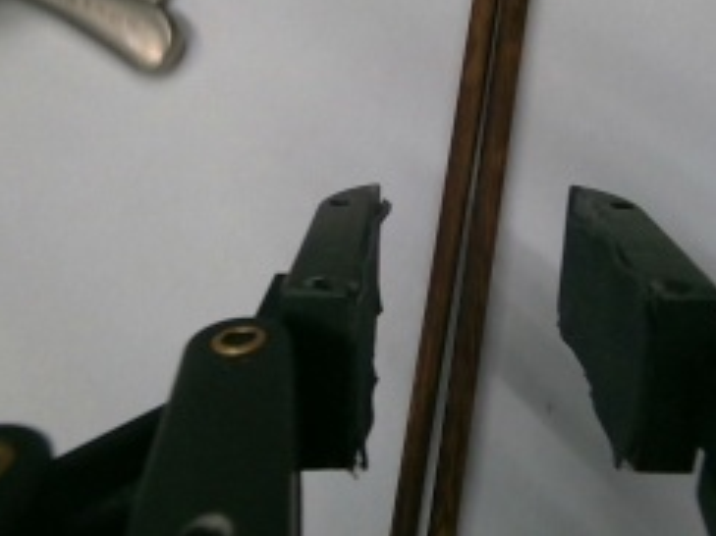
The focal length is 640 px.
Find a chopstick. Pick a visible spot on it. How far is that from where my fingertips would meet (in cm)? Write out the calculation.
Where the fingertips would meet: pixel (459, 237), depth ≈ 11.2 cm
Chopstick: pixel (467, 225), depth ≈ 14.6 cm
Forward = object depth - fingertip depth = 14.6 - 11.2 = 3.4 cm
Right of the fingertips ≈ 0.4 cm
Down from the fingertips ≈ 0.0 cm
Total distance = sqrt(forward^2 + right^2 + down^2) = sqrt(3.4^2 + 0.4^2 + 0.0^2) = 3.4 cm
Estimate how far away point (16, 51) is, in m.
0.176
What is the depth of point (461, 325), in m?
0.138
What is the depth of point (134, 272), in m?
0.153
